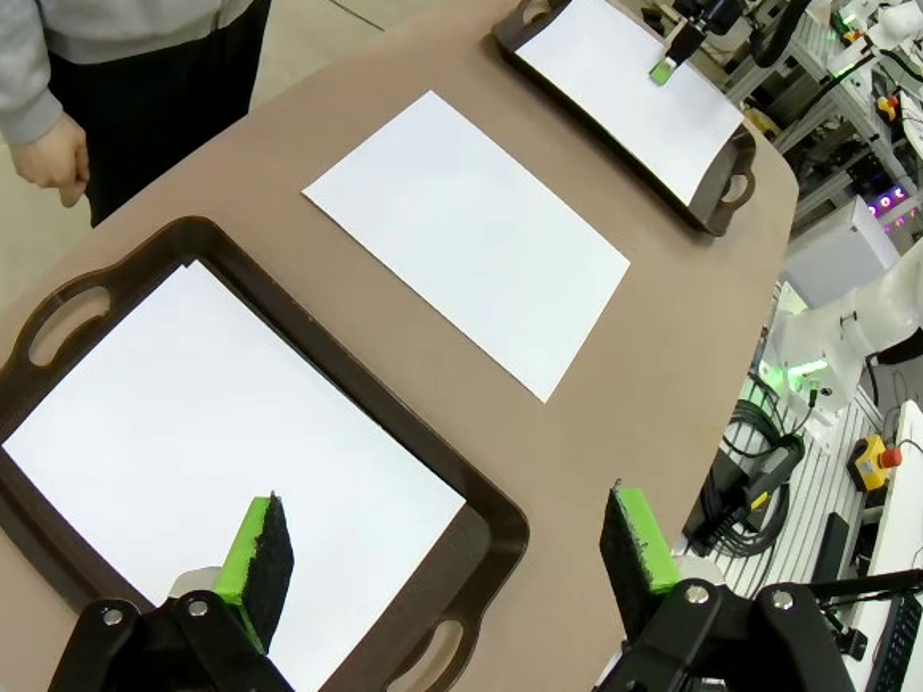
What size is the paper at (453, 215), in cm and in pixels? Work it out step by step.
Real size ~ 29.4 cm
Opposite edges: (366, 140), (588, 333)
Size in pixels = sqrt((588 - 366)**2 + (333 - 140)**2) = 294 px
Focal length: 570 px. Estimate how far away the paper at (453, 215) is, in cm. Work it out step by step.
Depth = focal length * real size / size in pixels = 570 * 29.4 / 294 = 57.0 cm
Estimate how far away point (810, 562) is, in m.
0.75
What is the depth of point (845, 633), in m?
0.65
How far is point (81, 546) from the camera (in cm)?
33.9
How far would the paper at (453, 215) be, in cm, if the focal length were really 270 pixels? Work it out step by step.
Depth = focal length * real size / size in pixels = 270 * 29.4 / 294 = 27.0 cm
